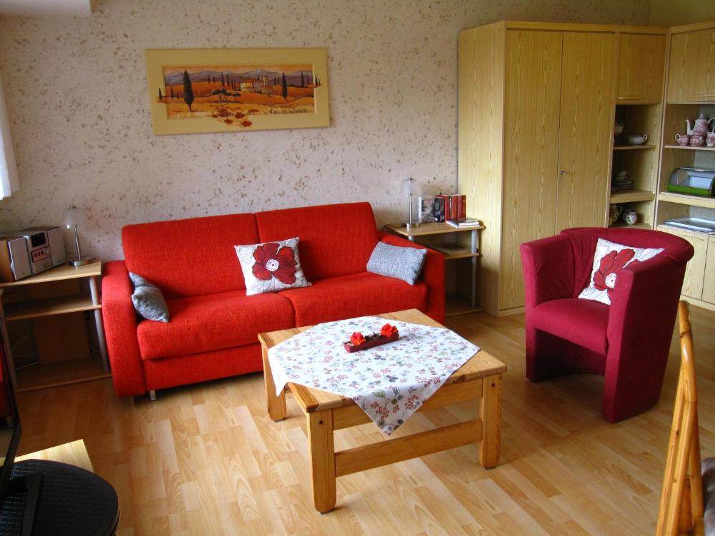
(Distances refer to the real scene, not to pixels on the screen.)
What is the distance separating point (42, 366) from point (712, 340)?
160 inches

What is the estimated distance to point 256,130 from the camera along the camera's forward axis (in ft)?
13.1

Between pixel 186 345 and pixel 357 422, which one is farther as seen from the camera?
pixel 186 345

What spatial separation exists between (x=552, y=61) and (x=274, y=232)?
84.6 inches

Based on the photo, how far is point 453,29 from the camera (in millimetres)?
4357

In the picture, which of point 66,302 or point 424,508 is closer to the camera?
point 424,508

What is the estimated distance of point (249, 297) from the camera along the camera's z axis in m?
3.48

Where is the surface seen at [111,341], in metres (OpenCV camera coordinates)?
(-1.24, 0.37, 3.09)

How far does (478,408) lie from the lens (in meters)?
2.95

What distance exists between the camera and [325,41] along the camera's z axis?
4.05m

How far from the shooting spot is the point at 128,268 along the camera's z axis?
358 cm

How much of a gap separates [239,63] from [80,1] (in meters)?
1.00

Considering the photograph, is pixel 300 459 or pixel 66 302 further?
pixel 66 302

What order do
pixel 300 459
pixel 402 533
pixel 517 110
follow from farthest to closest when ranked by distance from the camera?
pixel 517 110
pixel 300 459
pixel 402 533

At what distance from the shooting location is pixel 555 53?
4.06 metres

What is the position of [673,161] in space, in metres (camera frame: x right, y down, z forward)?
(2.40, -0.81, 4.67)

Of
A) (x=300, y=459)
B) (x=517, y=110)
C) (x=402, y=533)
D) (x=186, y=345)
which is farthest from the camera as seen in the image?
(x=517, y=110)

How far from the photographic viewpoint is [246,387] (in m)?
3.38

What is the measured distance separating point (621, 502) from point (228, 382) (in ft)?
6.85

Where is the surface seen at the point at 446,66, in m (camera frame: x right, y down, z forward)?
(0.64, -1.44, 4.40)

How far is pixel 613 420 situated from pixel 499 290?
154cm

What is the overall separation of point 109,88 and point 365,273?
1.92 m

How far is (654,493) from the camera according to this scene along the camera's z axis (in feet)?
7.57
